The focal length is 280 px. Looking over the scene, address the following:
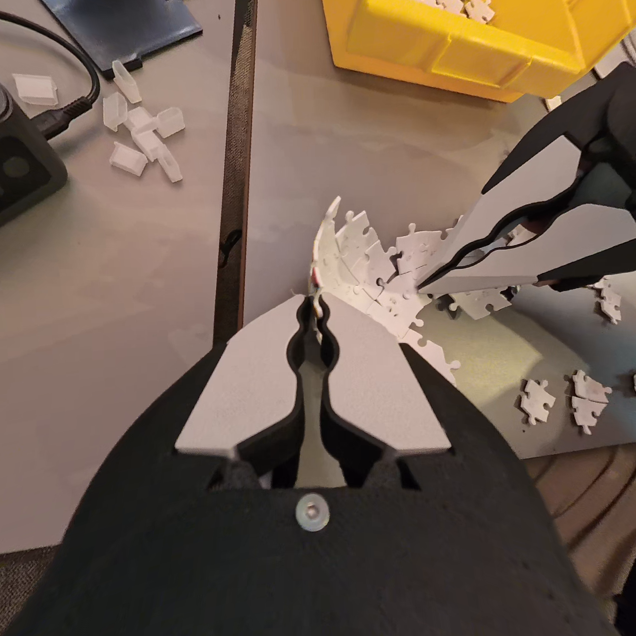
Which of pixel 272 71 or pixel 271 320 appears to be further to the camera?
pixel 272 71

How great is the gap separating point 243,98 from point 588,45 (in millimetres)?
267

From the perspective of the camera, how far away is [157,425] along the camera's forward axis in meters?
0.067

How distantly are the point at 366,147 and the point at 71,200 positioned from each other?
0.187 meters

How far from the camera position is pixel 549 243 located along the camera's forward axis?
0.484ft

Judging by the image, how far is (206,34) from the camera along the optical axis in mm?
185

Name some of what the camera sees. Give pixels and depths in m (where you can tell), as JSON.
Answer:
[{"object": "partly built puzzle ball", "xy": [359, 260], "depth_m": 0.175}, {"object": "cable", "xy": [86, 65]}, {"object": "yellow bin", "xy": [449, 48], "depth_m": 0.184}, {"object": "dark folder", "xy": [126, 23], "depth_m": 0.166}]

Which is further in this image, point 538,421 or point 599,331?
point 599,331

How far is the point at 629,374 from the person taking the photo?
0.276 meters

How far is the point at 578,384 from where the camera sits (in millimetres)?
241

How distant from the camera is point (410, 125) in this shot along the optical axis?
223 millimetres

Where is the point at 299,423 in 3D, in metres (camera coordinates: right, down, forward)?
(-0.005, 0.027, 0.071)

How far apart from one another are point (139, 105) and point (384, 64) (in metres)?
0.169

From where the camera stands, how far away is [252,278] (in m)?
0.163

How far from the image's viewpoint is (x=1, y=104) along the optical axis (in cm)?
10.0

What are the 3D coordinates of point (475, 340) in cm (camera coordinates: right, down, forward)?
(12.0, 1.8, 21.5)

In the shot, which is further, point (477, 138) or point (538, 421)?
point (477, 138)

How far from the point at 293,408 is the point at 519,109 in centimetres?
36.4
